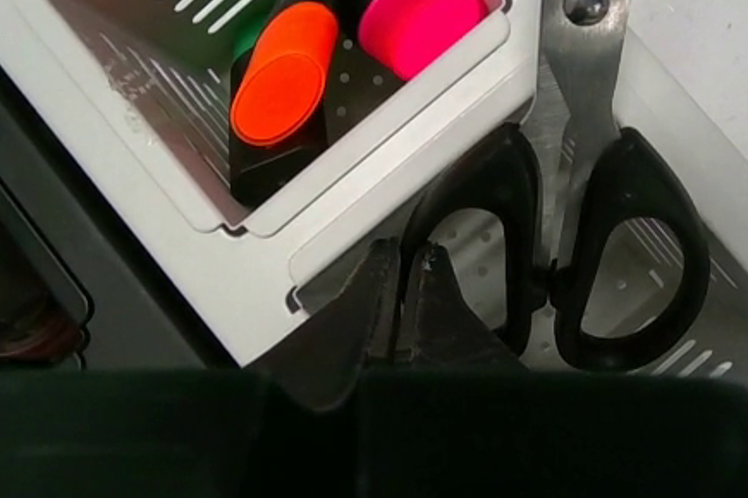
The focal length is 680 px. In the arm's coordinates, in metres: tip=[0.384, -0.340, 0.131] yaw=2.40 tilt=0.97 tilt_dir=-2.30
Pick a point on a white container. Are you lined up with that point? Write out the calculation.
White container: at (269, 280)
Where the gripper would land, going straight down: (427, 252)
Error right in the picture ≈ -0.029 m
Error up in the picture ≈ -0.004 m
Picture right, in the arm's axes = (cos(yaw), sin(yaw)) = (cos(2.40), sin(2.40)) = (-0.737, 0.675)
Picture up, in the arm's axes = (-sin(yaw), cos(yaw)) = (-0.675, -0.737)
Move = error right × picture right + error up × picture up = -0.029 × (-0.737, 0.675) + (-0.004) × (-0.675, -0.737) = (0.024, -0.017) m
Goal = tip + move = (0.384, -0.340) + (0.024, -0.017) = (0.408, -0.357) m
Distance to move = √(0.024² + (-0.017)²) = 0.029 m
Lined up (within 0.02 m)? 0.029 ≥ 0.02, so no
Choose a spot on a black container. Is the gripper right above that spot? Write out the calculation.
Black container: at (19, 229)
Where the gripper would land, going straight down: (427, 252)
Error right in the picture ≈ -0.081 m
Error up in the picture ≈ 0.006 m
Picture right, in the arm's axes = (cos(yaw), sin(yaw)) = (cos(2.40), sin(2.40)) = (-0.737, 0.675)
Picture up, in the arm's axes = (-sin(yaw), cos(yaw)) = (-0.675, -0.737)
Move = error right × picture right + error up × picture up = -0.081 × (-0.737, 0.675) + 0.006 × (-0.675, -0.737) = (0.056, -0.059) m
Goal = tip + move = (0.384, -0.340) + (0.056, -0.059) = (0.440, -0.399) m
Distance to move = √(0.056² + (-0.059)²) = 0.081 m
Lined up (within 0.02 m)? 0.081 ≥ 0.02, so no
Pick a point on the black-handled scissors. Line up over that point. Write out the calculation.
Black-handled scissors: at (595, 6)
Where the gripper would land, going straight down: (427, 252)
Error right in the picture ≈ 0.031 m
Error up in the picture ≈ 0.040 m
Picture right, in the arm's axes = (cos(yaw), sin(yaw)) = (cos(2.40), sin(2.40)) = (-0.737, 0.675)
Picture up, in the arm's axes = (-sin(yaw), cos(yaw)) = (-0.675, -0.737)
Move = error right × picture right + error up × picture up = 0.031 × (-0.737, 0.675) + 0.040 × (-0.675, -0.737) = (-0.050, -0.009) m
Goal = tip + move = (0.384, -0.340) + (-0.050, -0.009) = (0.334, -0.349) m
Distance to move = √((-0.050)² + (-0.009)²) = 0.051 m
Lined up to begin with (within 0.02 m)? 0.051 ≥ 0.02, so no
